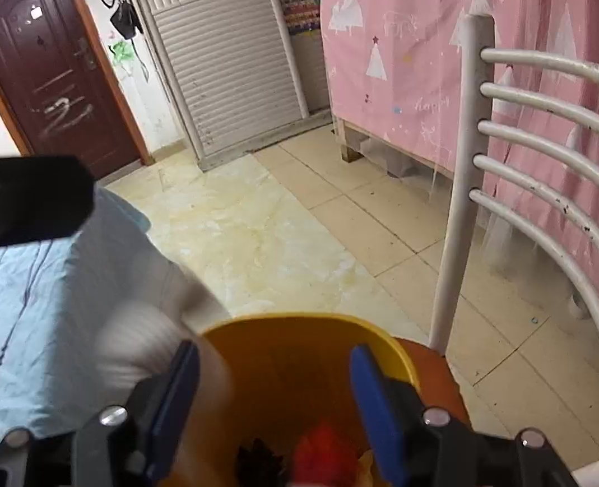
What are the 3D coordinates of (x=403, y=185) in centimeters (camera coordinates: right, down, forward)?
(46.9, -26.2, 149.2)

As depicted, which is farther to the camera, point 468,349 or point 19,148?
point 19,148

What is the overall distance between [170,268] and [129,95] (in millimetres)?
2238

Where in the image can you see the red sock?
(322, 462)

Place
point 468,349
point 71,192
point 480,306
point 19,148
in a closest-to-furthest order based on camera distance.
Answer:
point 71,192
point 468,349
point 480,306
point 19,148

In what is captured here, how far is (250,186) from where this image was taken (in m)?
1.746

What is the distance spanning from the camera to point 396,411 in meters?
0.077

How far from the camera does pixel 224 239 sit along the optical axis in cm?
145.5

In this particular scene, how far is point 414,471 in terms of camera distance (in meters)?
0.060

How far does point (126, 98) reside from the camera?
6.764 feet

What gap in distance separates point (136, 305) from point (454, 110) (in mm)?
1054

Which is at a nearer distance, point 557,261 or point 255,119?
point 557,261

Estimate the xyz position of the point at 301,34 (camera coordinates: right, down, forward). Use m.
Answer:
(0.032, -1.273, 1.826)

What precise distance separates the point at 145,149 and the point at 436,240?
208.5cm

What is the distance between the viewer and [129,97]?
2064mm

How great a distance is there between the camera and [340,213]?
1427 mm

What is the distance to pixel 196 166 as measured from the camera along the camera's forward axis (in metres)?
2.111

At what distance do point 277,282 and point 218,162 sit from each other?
1.116 meters
